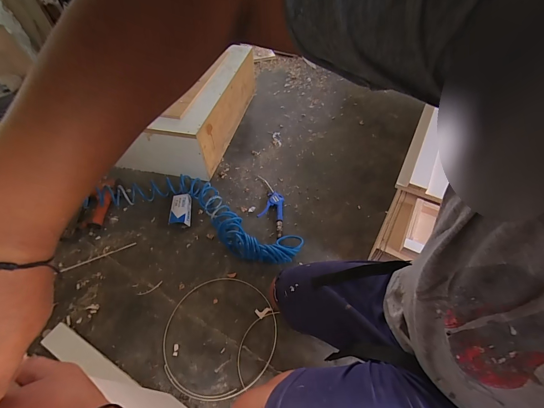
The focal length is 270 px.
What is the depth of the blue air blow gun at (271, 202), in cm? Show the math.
Edge pixels: (258, 175), (278, 238)
Actual size ≈ 24.2 cm
Size in the image = sqrt((278 - 258)^2 + (238 - 175)^2) = 66 px
Distance = focal length * actual size / size in the image = 270 * 24.2 / 66 = 99.0 cm
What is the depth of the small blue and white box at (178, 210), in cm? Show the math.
Edge pixels: (187, 193), (187, 226)
Actual size ≈ 11.8 cm
Size in the image = 226 - 193 = 33 px
Distance = focal length * actual size / size in the image = 270 * 11.8 / 33 = 96.5 cm
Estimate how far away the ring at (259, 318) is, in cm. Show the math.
Edge pixels: (219, 277), (219, 401)
Actual size ≈ 33.1 cm
Size in the image = 401 - 277 = 124 px
Distance = focal length * actual size / size in the image = 270 * 33.1 / 124 = 72.1 cm
